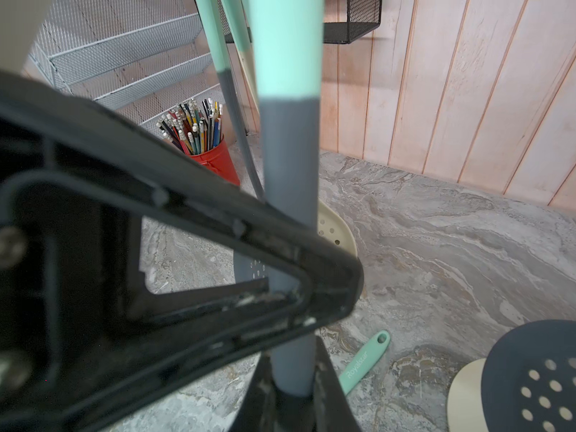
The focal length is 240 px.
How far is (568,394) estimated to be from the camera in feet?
0.505

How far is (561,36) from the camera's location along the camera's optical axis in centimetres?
31.0

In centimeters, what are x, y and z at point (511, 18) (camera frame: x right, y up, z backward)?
(32.0, 26.3, -33.1)

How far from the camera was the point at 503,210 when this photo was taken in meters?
0.405

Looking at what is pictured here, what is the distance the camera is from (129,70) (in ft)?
1.677

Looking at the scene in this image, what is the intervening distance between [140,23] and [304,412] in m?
0.689

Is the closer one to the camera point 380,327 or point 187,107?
point 380,327

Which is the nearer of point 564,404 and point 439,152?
point 564,404

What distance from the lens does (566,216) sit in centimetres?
37.5

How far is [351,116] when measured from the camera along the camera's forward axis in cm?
57.8

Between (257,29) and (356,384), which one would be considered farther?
(356,384)

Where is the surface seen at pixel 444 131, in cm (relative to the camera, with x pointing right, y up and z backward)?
(31.0, 15.6, -46.3)

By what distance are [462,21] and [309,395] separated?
1.702 ft

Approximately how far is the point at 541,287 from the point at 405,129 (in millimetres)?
342

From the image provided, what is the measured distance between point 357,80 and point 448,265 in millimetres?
396

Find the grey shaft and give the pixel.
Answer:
[289, 157]

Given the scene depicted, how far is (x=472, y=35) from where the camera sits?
0.365 meters

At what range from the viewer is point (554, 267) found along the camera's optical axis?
328 mm
